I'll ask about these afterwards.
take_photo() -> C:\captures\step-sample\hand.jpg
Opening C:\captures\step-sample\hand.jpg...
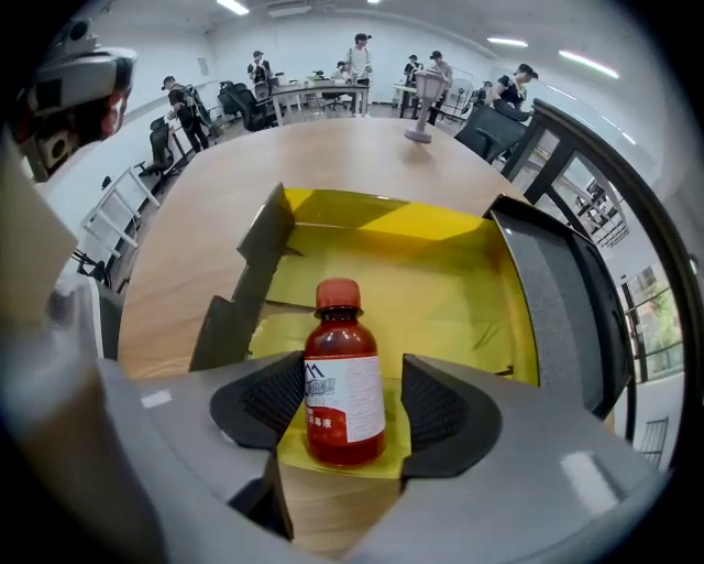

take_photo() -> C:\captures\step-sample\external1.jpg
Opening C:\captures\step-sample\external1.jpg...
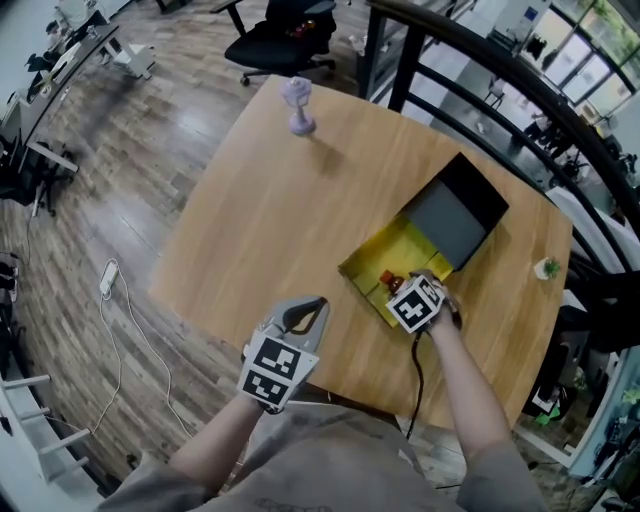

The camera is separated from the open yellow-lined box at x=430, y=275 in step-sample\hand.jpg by 15.3 centimetres.
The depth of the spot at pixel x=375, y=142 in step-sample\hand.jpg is 31.5 centimetres.
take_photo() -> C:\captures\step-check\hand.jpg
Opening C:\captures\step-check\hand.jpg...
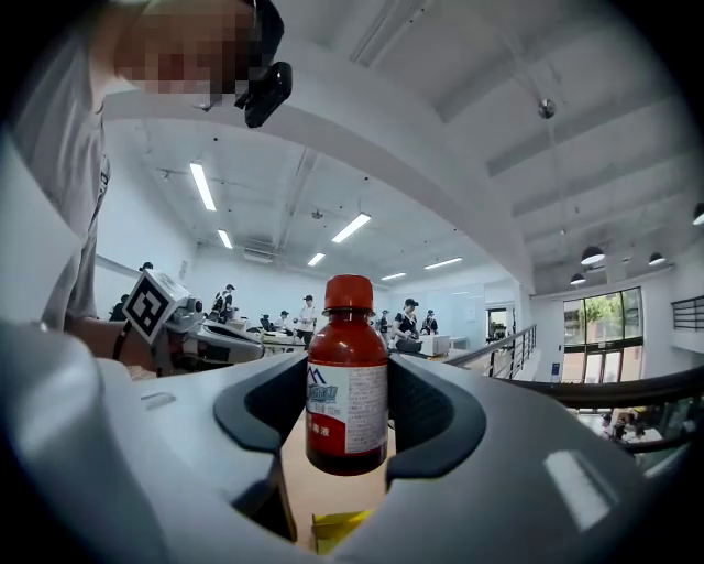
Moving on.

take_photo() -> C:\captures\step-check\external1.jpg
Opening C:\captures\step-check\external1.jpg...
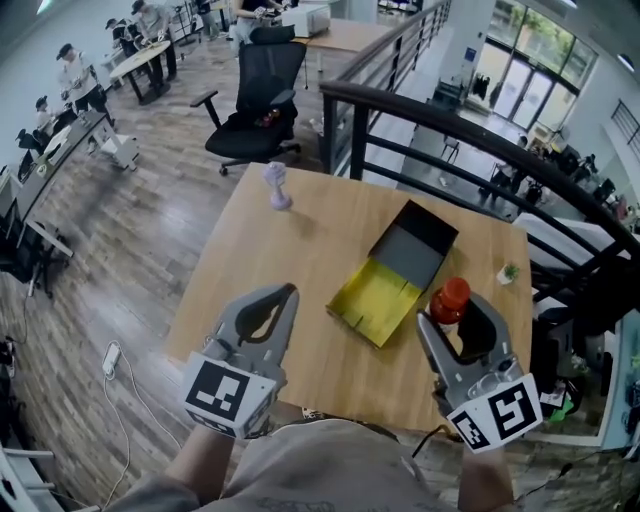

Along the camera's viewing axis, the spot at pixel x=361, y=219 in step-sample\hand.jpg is 16.6 centimetres out.
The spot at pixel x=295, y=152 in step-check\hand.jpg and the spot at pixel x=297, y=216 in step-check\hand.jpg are 206.1 centimetres apart.
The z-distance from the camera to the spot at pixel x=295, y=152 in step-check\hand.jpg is 216.0 centimetres.
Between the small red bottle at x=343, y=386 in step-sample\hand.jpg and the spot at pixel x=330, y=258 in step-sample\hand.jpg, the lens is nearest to the small red bottle at x=343, y=386 in step-sample\hand.jpg.
